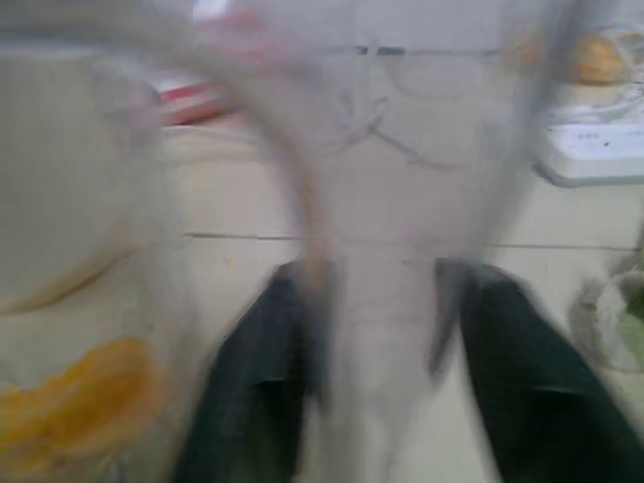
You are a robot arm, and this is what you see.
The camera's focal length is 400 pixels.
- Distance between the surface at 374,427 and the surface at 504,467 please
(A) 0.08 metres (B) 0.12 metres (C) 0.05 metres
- A
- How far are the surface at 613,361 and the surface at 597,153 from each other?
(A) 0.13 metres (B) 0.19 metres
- B
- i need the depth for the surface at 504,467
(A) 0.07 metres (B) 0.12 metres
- A
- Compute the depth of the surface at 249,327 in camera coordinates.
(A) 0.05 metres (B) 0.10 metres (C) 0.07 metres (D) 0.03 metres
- C
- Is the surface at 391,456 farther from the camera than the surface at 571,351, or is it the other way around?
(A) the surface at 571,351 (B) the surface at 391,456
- B
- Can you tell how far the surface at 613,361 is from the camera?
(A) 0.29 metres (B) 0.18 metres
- B
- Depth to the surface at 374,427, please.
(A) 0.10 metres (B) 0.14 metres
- B
